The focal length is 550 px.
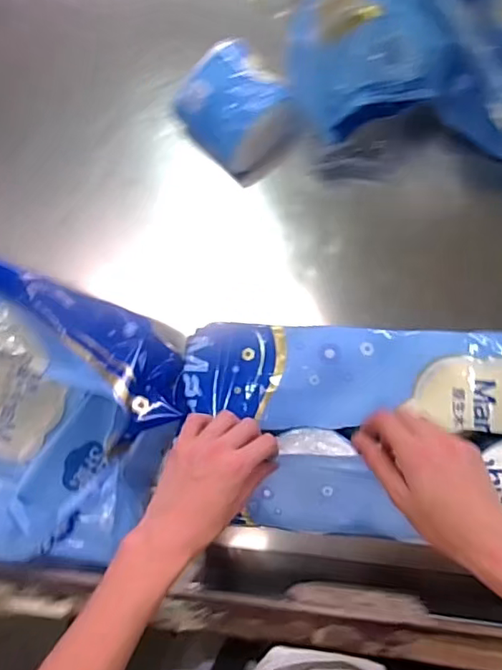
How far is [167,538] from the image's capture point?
1.425 feet

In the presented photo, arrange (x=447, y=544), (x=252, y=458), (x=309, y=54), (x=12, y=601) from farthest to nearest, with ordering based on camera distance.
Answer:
1. (x=309, y=54)
2. (x=12, y=601)
3. (x=252, y=458)
4. (x=447, y=544)

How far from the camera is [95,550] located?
1.785ft

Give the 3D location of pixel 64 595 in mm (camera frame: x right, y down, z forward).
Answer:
(-172, 240, 517)

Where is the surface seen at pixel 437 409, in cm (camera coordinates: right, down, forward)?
(18.3, 7.3, 54.2)

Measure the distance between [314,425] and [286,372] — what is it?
0.060 meters

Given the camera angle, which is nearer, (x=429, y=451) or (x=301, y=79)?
(x=429, y=451)

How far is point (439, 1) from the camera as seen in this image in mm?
525

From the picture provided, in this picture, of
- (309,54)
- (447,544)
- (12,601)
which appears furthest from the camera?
(309,54)

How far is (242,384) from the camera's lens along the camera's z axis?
561 mm

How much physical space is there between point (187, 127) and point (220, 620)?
0.531 m

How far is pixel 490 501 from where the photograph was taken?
425mm

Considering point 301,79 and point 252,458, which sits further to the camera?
point 301,79

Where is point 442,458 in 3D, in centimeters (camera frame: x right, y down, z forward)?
(14.9, 9.6, 43.2)

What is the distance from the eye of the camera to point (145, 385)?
0.584m

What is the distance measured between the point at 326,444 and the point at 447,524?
0.512ft

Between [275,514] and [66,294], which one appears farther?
[66,294]

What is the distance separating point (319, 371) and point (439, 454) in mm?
157

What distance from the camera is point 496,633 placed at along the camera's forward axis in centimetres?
49.4

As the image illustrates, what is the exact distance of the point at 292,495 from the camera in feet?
1.791

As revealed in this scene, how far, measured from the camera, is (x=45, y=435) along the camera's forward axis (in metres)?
0.683

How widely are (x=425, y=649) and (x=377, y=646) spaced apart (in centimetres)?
4.4

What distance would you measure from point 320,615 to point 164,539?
6.82 inches
